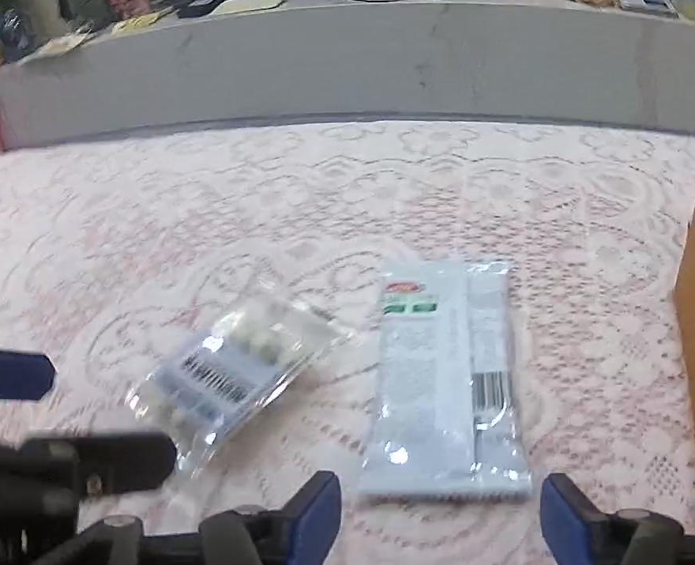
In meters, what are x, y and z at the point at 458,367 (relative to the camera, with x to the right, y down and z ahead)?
(0.045, 0.034, 0.237)

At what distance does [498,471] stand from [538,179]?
23.3cm

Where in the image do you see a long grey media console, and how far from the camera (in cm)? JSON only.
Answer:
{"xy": [419, 47], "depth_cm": 135.9}

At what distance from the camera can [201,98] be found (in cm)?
157.1

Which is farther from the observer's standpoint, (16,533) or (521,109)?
(521,109)

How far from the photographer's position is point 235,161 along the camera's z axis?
45.0 centimetres

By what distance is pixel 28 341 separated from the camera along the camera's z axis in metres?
0.312

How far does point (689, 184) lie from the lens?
353 mm

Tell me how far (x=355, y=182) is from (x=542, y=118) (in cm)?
116.1

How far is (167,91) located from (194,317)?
1460 millimetres

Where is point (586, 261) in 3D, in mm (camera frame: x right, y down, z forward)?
(127, -13, 300)

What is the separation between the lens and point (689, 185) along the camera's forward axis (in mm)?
353

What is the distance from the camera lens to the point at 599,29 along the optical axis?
1209 mm

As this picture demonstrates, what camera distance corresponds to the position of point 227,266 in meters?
0.338

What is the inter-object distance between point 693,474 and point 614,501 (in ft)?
0.116

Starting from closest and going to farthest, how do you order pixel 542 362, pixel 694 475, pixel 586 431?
pixel 694 475, pixel 586 431, pixel 542 362

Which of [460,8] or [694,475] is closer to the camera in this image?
[694,475]

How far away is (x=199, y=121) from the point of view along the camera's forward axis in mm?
1617

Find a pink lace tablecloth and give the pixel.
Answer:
[214, 190]
